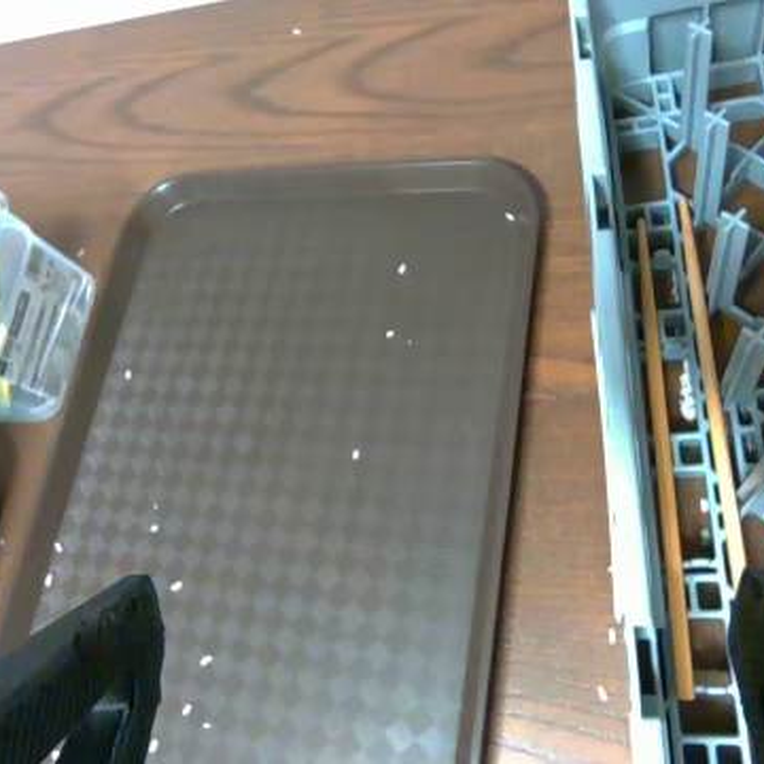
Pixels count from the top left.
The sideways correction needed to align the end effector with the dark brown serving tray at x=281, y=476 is 9.9 cm left.
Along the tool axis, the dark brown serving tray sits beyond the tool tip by 27.0 cm.
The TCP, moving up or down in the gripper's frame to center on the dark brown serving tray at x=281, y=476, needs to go 14.8 cm down.
